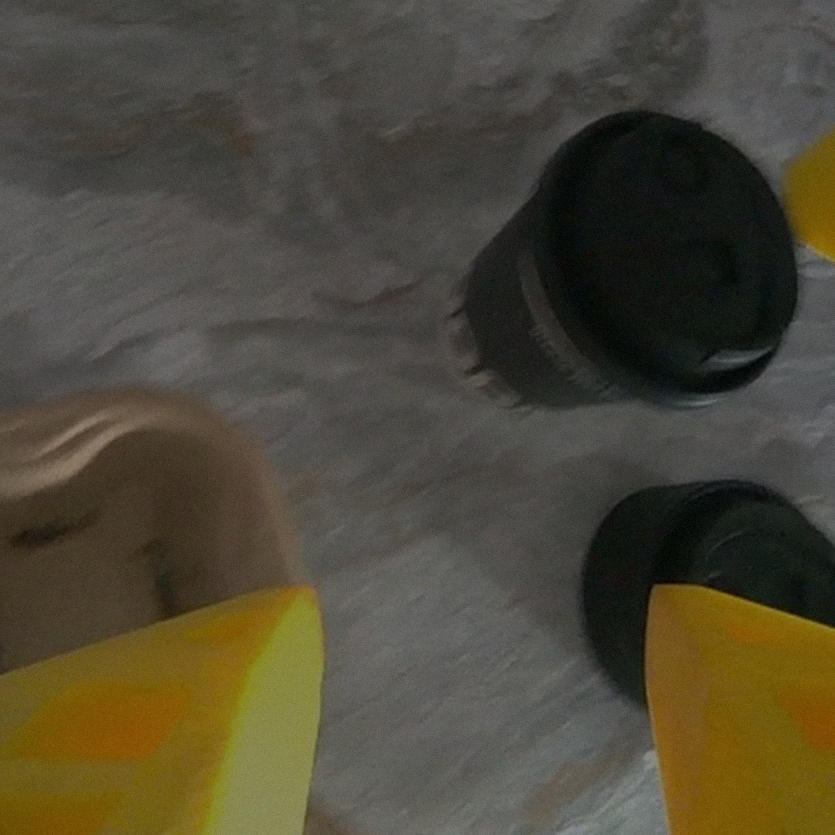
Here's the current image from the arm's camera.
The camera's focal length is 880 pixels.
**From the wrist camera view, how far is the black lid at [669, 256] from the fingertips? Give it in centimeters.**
roughly 16.2 cm

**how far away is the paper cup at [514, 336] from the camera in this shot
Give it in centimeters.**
It's roughly 27.1 cm from the lens.

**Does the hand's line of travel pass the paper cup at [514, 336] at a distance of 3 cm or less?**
Nope

